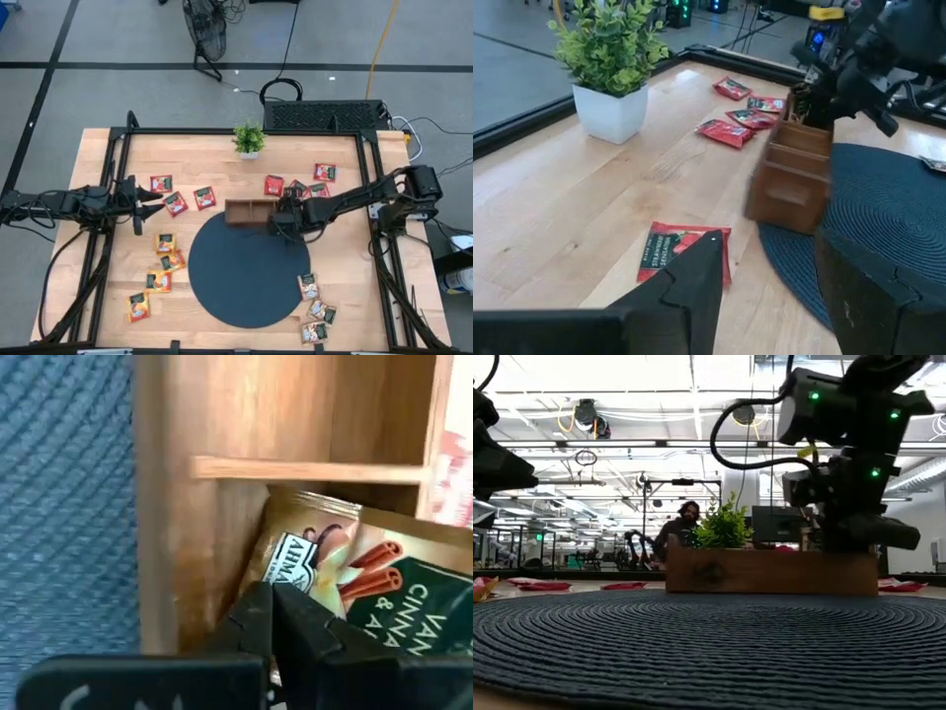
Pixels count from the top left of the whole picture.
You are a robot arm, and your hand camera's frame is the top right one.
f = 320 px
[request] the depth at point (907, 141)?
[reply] approx. 54.9 centimeters
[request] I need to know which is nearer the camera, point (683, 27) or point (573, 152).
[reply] point (573, 152)
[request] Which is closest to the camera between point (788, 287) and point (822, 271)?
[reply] point (822, 271)
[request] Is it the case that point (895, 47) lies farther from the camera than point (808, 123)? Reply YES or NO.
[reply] NO
